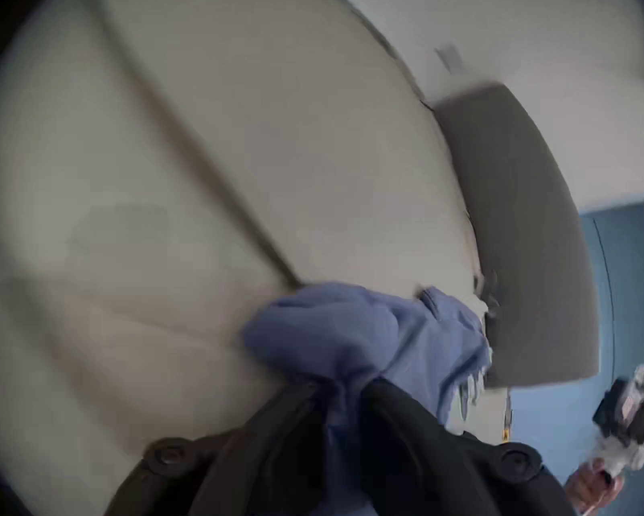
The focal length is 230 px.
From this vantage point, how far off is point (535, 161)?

I'd estimate 64.2 centimetres.

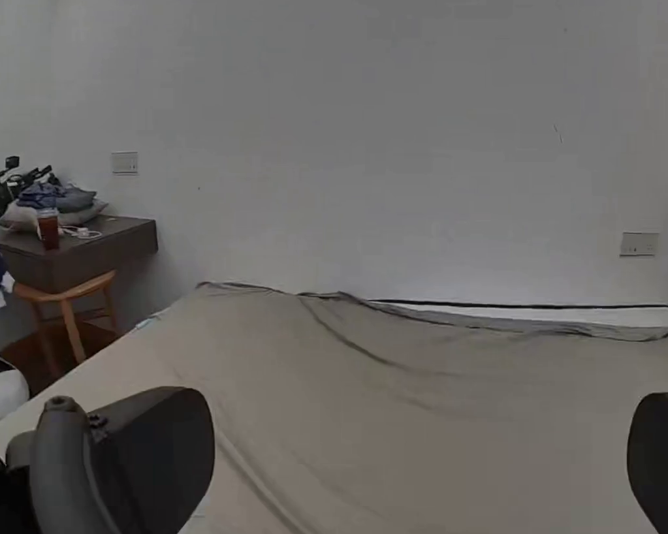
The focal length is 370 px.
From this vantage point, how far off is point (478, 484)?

I'd estimate 56.2 centimetres.

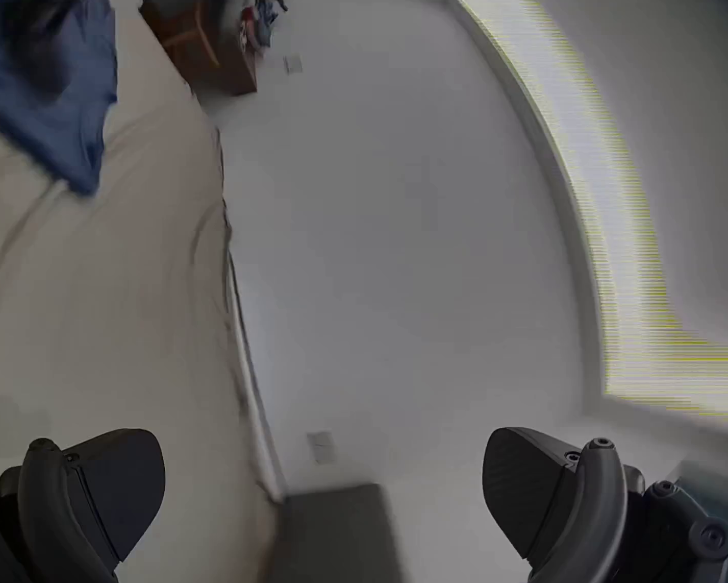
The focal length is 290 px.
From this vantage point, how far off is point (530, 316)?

I'd estimate 140.8 centimetres.

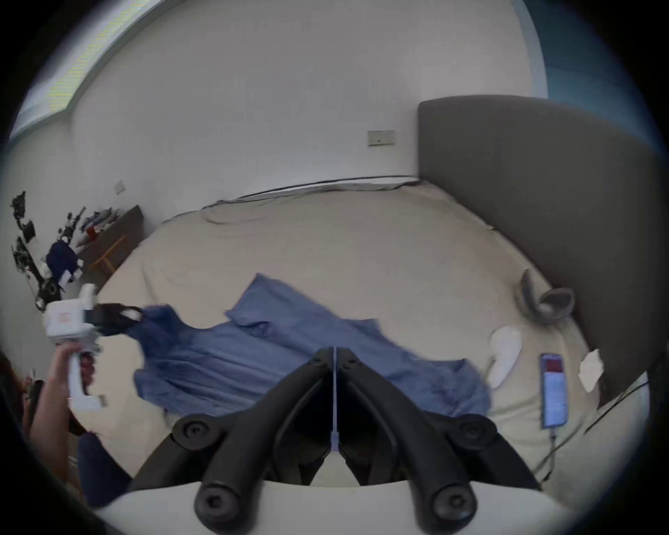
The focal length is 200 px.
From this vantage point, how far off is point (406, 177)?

I'd estimate 118.5 centimetres.

